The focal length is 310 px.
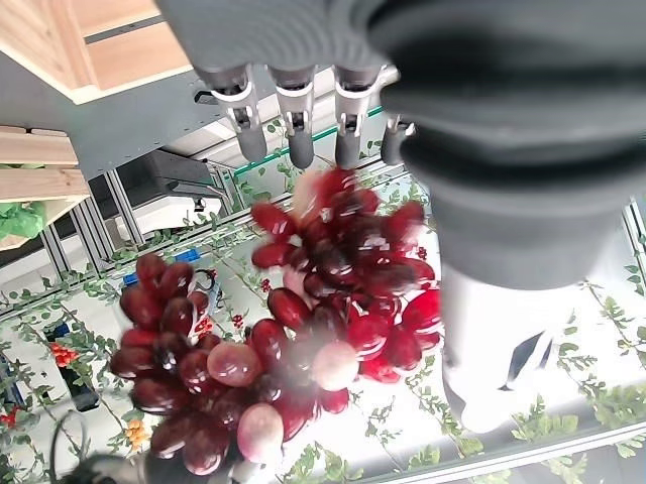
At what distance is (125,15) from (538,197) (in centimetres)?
44.4

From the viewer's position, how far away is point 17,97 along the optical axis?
0.46 meters

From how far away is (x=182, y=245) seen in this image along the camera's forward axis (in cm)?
108.2

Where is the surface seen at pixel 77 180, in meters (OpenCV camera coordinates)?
(-0.468, -0.150, 0.593)

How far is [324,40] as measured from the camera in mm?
63

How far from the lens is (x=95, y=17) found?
32.4 centimetres

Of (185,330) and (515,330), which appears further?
(185,330)

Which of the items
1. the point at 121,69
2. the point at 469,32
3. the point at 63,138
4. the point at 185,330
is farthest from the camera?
the point at 63,138

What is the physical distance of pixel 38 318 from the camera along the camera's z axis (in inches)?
47.64

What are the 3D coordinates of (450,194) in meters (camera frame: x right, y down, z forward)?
(0.024, -0.014, 0.065)

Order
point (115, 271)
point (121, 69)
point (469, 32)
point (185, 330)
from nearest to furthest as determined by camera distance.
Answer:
point (469, 32) < point (185, 330) < point (121, 69) < point (115, 271)

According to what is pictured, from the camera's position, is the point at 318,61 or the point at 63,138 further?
the point at 63,138

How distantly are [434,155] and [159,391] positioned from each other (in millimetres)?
177

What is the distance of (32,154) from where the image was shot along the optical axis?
533 millimetres

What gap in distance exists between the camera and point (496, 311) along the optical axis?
79 millimetres

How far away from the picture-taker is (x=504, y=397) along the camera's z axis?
0.311 ft

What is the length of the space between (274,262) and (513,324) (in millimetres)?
137

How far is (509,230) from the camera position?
0.06 metres

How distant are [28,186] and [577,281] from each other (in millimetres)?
714

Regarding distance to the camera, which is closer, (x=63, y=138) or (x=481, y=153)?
(x=481, y=153)

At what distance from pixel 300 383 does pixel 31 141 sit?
2.210ft

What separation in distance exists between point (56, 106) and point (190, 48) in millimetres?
643

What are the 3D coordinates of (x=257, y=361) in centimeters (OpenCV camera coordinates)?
(-3.9, 5.3, 17.0)
